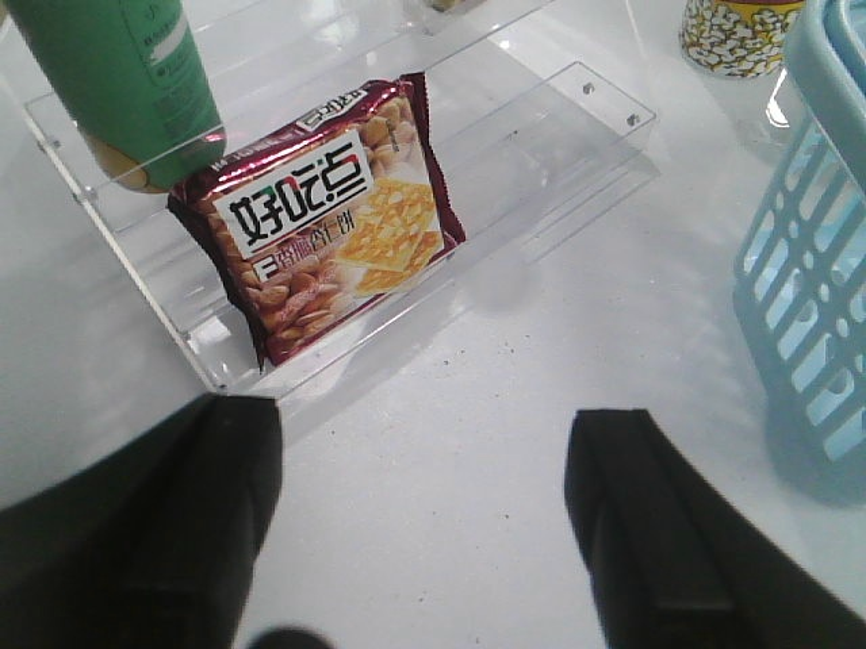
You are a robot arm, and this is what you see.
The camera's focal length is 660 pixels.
After mirroring the image top-to-bottom, which would appear higher, the popcorn cup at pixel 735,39 or the maroon-edged snack packet at pixel 320,219?
Options: the popcorn cup | the maroon-edged snack packet
Answer: the maroon-edged snack packet
If someone blew on the green bottle at pixel 118,60 from the side facing the middle of the photo, which way would it drift in the image, left or right?
Options: left | right
Answer: left
Name the side of the maroon-edged snack packet at pixel 320,219 where the popcorn cup isn't, left or right.
Options: right | left
Answer: left
If the image were rotated 180 degrees in its own plane, which side of the popcorn cup would the green bottle at pixel 118,60 be on, right or left?
Options: left | right
Answer: right
Using a heat-style depth colormap where near is light and far is dark, would the popcorn cup or the green bottle at pixel 118,60 be the lighter patch? Answer the popcorn cup or the green bottle at pixel 118,60.
Options: the popcorn cup | the green bottle
Answer: the green bottle
